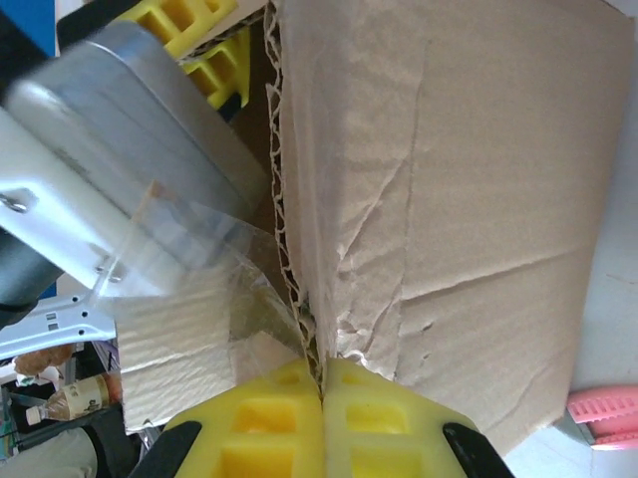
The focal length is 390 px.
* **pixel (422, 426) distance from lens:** 6.3 cm
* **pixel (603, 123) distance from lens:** 21.0 cm
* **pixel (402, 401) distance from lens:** 7.1 cm
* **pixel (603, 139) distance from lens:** 21.4 cm
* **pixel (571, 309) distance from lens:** 23.8 cm
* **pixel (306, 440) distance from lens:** 5.9 cm
